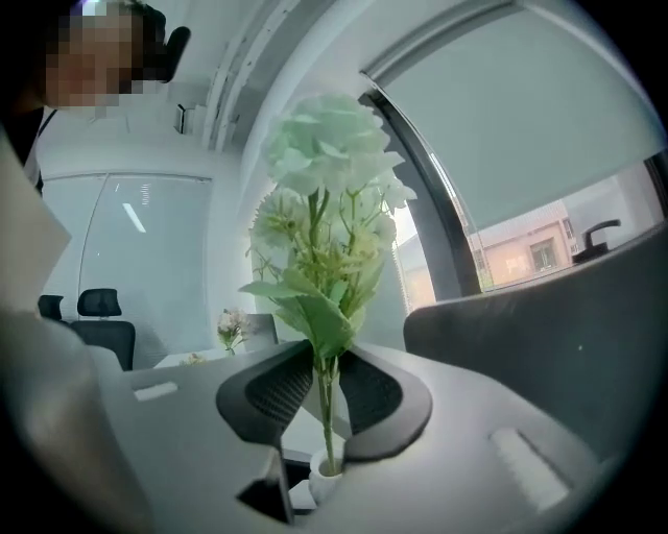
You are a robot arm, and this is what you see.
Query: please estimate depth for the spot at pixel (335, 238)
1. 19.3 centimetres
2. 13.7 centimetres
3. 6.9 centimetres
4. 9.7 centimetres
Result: 4. 9.7 centimetres
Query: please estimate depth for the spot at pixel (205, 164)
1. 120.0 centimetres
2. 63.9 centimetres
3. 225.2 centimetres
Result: 1. 120.0 centimetres
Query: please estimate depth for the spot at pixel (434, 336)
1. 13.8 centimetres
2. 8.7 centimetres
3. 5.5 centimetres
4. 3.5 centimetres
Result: 2. 8.7 centimetres
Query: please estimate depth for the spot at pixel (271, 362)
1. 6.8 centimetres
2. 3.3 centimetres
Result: 1. 6.8 centimetres
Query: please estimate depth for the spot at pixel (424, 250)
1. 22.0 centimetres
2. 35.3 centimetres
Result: 2. 35.3 centimetres
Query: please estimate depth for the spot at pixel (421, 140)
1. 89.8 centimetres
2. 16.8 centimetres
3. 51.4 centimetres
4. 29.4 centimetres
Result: 4. 29.4 centimetres
